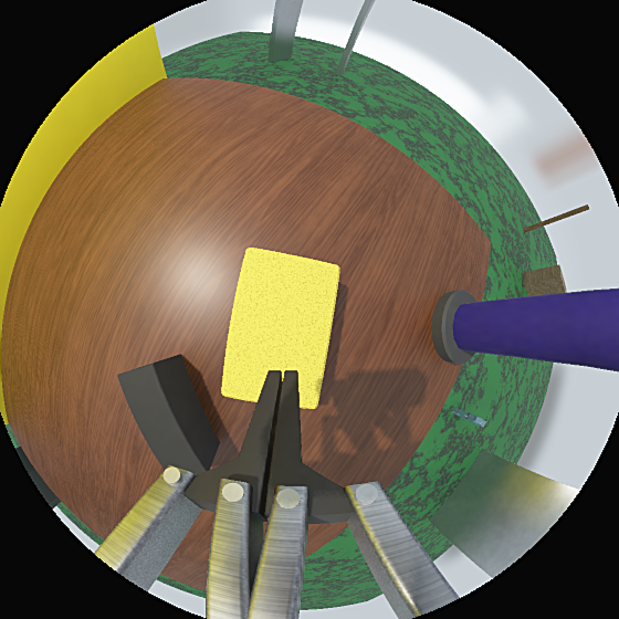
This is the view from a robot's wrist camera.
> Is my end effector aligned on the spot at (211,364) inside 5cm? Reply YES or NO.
NO.
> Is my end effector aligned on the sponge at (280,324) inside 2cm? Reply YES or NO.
YES.
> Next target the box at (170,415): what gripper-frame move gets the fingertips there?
8.6cm left / 5.1cm down / 1.3cm forward.
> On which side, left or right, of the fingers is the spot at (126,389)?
Left.
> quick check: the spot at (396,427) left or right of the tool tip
Right.
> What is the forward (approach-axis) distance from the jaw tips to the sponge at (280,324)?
Roughly 6.2cm.
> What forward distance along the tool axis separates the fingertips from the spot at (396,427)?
Roughly 7.0cm.
